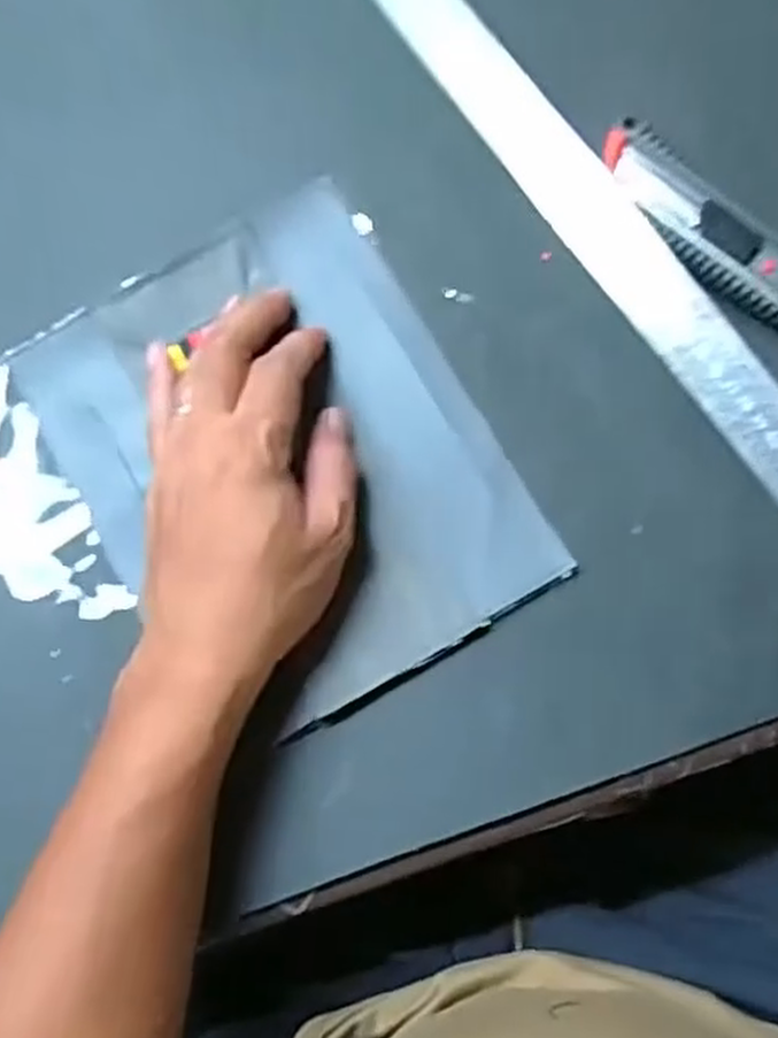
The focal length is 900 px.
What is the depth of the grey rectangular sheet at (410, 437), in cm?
40.4
